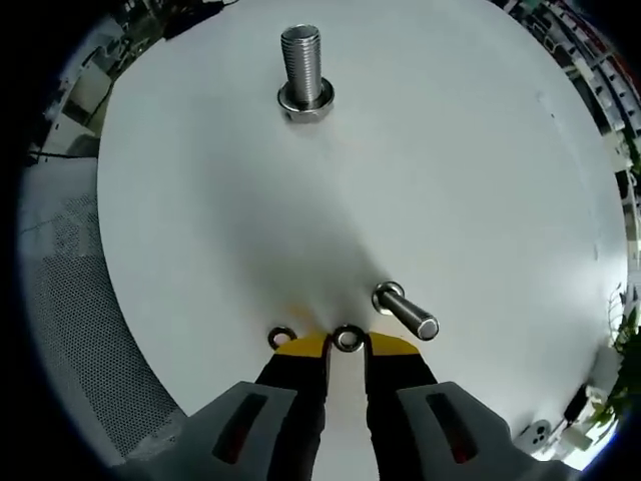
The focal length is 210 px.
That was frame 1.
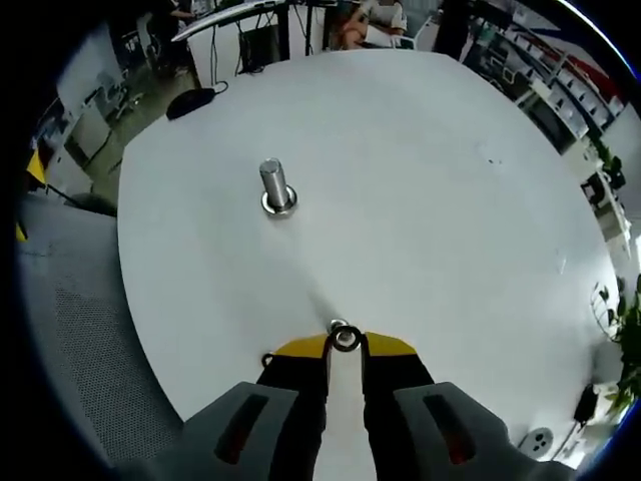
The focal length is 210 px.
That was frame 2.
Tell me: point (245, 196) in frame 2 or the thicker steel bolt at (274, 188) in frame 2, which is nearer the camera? The thicker steel bolt at (274, 188) in frame 2 is in front.
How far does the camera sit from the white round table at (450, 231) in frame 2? About 8.8 in.
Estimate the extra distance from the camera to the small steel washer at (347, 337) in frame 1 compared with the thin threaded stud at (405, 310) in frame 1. Just about 1.6 in.
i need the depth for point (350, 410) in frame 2 About 5.9 in from the camera.
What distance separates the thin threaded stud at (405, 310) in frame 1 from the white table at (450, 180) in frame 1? About 4.0 in, straight-line.
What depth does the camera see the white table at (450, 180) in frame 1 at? Close to 5.0 in.
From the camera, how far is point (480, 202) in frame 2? Approximately 9.7 in.
